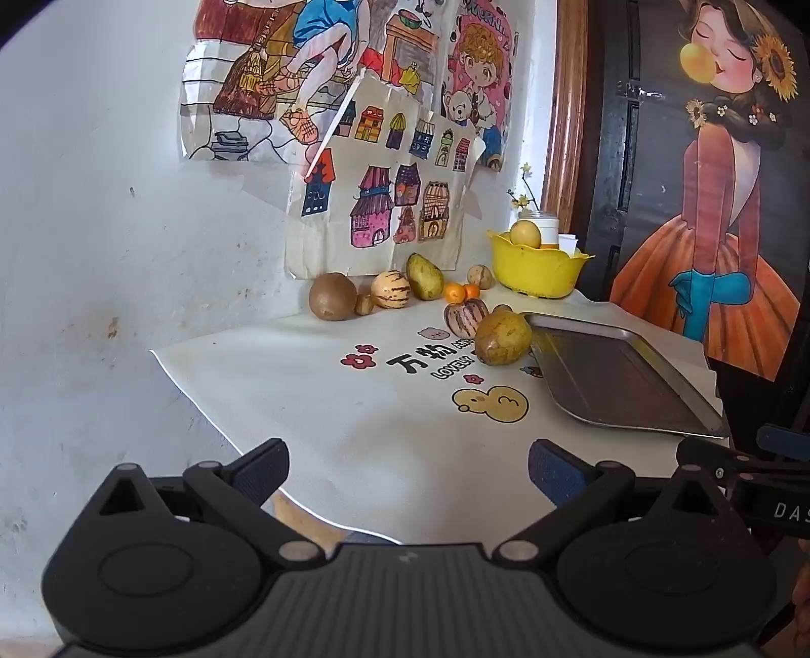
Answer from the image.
(1) To make the painted girl at pixel column 701, row 282's bounding box enclose the brown kiwi at pixel column 333, row 295 as well, do you extend it on the left or right side?
Solution: left
(2) Someone behind the camera is looking at the striped fruit at pixel column 389, row 289. Which way should they turn their head to see the painted girl at pixel column 701, row 282, right or left?
Solution: right
